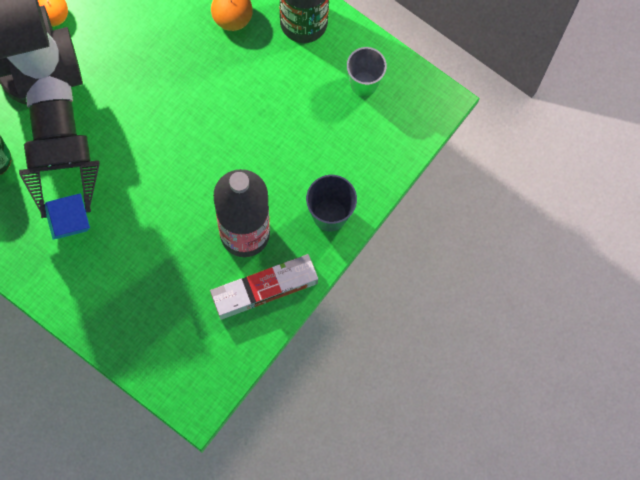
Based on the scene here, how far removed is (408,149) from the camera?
2.611 meters

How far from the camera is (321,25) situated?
261.1cm

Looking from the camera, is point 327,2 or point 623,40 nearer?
point 327,2

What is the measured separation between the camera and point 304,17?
2545 mm

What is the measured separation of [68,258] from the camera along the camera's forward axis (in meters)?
2.547

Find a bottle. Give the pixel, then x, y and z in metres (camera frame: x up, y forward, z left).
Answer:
(242, 212), at (0.043, 2.314, 0.123)

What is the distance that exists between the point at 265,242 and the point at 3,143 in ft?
1.578

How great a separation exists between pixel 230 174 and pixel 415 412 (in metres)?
1.092

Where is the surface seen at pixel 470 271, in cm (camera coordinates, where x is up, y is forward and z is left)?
(-7.2, 332.3, -34.2)

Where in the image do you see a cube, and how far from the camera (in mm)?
(66, 216), 2443 mm

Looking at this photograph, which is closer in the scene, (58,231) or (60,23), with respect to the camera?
(58,231)

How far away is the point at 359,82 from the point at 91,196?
0.502 meters

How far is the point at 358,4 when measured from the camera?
11.430 feet

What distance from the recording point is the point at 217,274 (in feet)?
8.352

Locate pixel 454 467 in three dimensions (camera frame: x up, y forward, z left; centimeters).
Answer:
(-49.9, 321.0, -29.5)

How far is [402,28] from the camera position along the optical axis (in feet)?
11.387

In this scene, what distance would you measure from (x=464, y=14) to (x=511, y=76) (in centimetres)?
20.7

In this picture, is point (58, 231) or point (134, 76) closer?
point (58, 231)

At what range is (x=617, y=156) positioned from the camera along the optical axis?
133.89 inches
